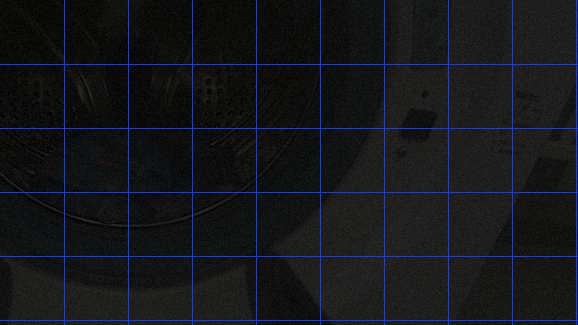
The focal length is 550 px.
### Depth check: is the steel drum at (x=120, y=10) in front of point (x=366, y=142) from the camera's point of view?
no

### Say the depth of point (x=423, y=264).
46.3 centimetres

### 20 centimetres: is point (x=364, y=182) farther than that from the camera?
yes

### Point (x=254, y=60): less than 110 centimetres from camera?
yes

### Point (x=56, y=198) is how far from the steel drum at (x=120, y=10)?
27.4 centimetres

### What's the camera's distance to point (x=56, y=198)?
50.0 centimetres

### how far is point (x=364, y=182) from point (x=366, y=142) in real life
3.2 centimetres

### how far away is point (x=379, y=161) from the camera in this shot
43.5 centimetres

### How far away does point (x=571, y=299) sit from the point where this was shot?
134.7 centimetres

